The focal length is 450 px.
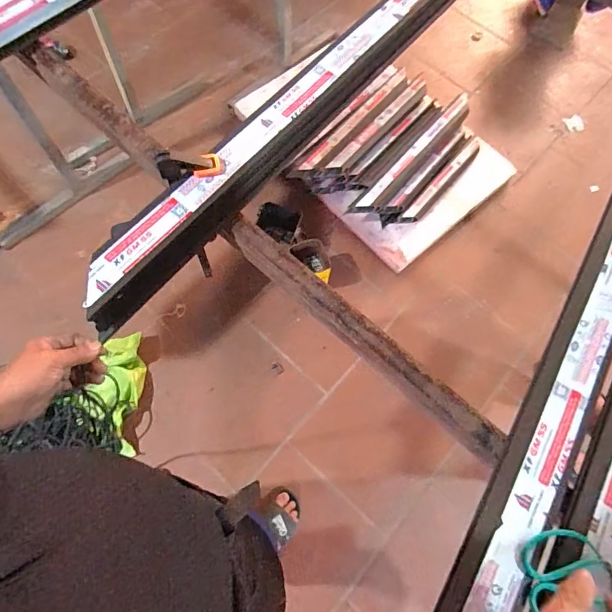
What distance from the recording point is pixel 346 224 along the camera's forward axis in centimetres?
161.3

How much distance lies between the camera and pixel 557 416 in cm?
54.7

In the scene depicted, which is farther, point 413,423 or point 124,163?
point 124,163

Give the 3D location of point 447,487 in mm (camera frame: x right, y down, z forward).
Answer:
(417, 536, 1315)

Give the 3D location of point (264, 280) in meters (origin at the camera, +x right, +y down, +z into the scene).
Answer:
(-0.140, -0.085, 1.495)

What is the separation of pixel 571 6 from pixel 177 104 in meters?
1.742

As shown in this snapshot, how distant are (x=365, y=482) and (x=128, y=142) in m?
1.087

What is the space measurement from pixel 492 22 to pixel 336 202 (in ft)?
4.299

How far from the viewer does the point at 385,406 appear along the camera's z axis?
1357 mm

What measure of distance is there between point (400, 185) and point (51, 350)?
4.143 feet

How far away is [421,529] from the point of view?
1284 millimetres

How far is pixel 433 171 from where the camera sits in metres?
1.602

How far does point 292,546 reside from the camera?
124.3 centimetres

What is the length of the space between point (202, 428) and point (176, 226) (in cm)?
90.5

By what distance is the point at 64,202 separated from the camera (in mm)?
1560

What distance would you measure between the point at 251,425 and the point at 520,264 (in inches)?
42.87

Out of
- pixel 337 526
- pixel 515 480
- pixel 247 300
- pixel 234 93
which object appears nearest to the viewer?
pixel 515 480

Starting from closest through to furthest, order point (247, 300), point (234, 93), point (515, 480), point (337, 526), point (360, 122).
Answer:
point (515, 480) → point (337, 526) → point (247, 300) → point (360, 122) → point (234, 93)

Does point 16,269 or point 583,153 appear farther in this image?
point 583,153

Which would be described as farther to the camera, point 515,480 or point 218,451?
point 218,451

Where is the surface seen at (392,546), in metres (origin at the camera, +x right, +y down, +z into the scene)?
(0.247, 0.684, 1.266)

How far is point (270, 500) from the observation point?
1.271 meters

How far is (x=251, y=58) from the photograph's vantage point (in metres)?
1.856
